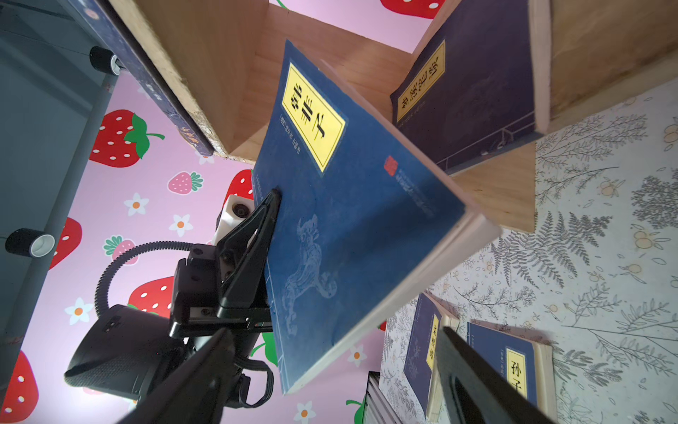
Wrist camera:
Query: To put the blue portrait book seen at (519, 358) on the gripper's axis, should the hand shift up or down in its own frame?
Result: down
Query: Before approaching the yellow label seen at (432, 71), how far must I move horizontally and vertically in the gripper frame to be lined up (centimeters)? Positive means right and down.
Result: [+9.1, -9.5]
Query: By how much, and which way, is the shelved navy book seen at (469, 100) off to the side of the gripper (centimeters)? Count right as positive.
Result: +9.5
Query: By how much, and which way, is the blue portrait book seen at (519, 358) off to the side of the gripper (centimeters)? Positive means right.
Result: +23.4
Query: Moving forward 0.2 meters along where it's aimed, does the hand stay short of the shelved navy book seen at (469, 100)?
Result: no
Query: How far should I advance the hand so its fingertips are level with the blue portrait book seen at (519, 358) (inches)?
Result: 5.2
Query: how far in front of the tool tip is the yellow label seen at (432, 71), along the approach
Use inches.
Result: 7.8
